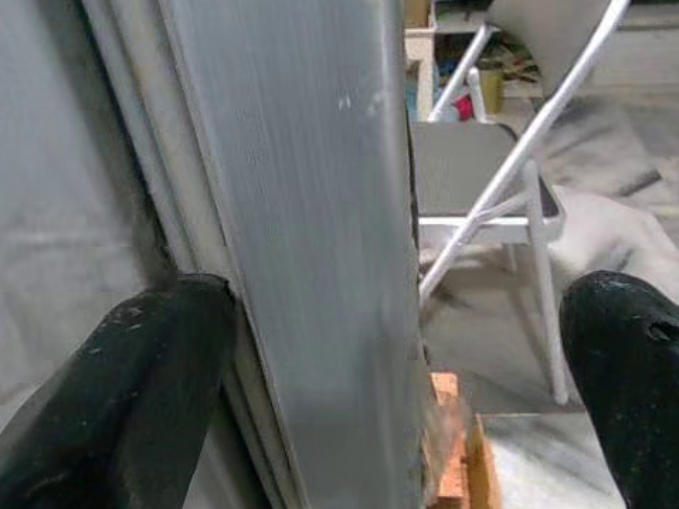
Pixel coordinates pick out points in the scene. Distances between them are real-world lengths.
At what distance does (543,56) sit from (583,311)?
2.647 feet

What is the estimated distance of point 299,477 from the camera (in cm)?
14.2

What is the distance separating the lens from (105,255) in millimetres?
101

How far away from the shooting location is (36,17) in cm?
8.2

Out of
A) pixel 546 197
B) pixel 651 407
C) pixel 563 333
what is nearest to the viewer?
pixel 651 407

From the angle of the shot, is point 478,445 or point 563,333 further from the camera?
point 478,445

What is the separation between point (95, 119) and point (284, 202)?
0.032 metres

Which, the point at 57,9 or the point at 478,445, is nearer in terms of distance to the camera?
the point at 57,9

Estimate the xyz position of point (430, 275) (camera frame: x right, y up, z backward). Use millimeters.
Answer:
(136, -32, -863)

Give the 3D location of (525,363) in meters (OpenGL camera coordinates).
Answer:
(0.325, -0.192, -0.996)

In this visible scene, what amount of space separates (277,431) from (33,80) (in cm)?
8.4

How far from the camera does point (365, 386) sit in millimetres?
125

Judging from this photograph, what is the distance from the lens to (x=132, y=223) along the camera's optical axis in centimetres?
10.2

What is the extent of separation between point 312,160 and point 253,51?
0.79 inches

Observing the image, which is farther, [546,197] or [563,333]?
[546,197]

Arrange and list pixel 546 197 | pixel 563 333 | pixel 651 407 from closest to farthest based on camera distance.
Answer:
pixel 651 407
pixel 563 333
pixel 546 197

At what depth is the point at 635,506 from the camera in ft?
0.245

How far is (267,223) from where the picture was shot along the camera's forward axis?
0.098 meters

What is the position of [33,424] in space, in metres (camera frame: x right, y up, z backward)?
(-0.033, -0.019, -0.064)

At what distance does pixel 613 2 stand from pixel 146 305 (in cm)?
74.7

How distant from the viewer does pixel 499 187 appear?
2.592 ft

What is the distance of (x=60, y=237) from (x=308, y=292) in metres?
0.043

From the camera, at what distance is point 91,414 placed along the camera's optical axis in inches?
2.47
